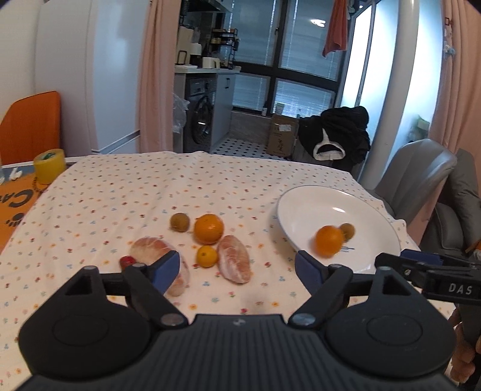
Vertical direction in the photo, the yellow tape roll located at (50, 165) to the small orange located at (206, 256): down.
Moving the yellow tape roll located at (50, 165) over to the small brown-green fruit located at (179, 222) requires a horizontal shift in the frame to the right.
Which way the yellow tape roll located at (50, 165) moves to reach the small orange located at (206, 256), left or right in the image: right.
